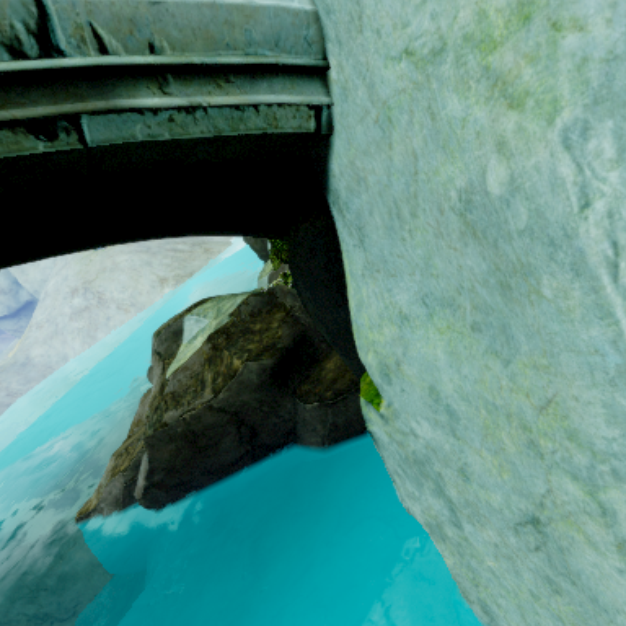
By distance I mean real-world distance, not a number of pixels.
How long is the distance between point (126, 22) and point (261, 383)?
594 cm

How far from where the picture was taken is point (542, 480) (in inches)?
65.1

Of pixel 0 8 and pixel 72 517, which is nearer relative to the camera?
pixel 0 8

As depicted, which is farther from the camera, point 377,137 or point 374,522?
point 374,522

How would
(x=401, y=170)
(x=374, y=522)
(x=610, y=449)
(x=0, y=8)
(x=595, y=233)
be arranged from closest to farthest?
(x=595, y=233), (x=610, y=449), (x=0, y=8), (x=401, y=170), (x=374, y=522)

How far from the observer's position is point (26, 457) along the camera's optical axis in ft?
111

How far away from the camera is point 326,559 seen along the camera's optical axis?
5.61m

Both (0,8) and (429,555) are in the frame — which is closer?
(0,8)

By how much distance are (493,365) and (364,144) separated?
0.85 meters

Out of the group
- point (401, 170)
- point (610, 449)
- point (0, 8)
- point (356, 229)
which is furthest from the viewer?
point (356, 229)

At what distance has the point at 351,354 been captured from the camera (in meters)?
4.30

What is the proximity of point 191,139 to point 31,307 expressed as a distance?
67.5m

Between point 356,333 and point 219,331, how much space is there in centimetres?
596

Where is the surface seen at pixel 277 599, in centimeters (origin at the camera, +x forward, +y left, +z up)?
(554, 38, -317)

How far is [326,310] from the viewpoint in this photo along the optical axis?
4.13 meters

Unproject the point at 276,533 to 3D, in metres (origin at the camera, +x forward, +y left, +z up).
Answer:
(6.68, 0.46, -2.91)

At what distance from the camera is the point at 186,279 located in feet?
166

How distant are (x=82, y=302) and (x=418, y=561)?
50911 mm

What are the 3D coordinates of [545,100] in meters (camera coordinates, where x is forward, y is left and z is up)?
(1.08, -0.48, 0.43)

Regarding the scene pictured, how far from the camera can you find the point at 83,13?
4.91 ft

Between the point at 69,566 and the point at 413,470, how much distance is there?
1139 inches

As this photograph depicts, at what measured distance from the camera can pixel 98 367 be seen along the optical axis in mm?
47012

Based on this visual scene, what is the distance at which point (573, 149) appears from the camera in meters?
1.06
